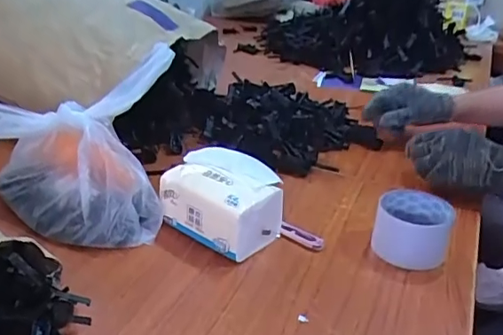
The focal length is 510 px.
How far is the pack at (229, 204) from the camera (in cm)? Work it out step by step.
Opposite edges: (159, 194), (283, 194)
Real size ≈ 15.6 cm
Size in pixels = 283 − 159 = 124 px
Distance from the camera = focal length × real size / size in pixels = 510 × 15.6 / 124 = 64.2 cm
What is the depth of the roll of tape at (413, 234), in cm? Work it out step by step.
Opposite edges: (372, 229), (452, 229)
Real size ≈ 9.6 cm
Size in pixels = 452 − 372 = 80 px
Distance from the camera = focal length × real size / size in pixels = 510 × 9.6 / 80 = 61.2 cm
